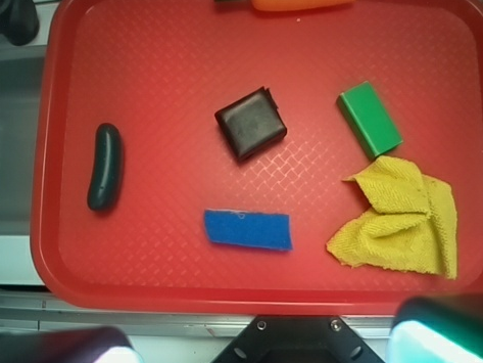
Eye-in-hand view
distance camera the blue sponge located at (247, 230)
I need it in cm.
28.1

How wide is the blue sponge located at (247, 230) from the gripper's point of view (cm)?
2.8

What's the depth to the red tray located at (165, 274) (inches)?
11.3

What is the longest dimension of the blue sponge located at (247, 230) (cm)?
7.1

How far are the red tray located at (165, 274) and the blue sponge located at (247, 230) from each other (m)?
0.080

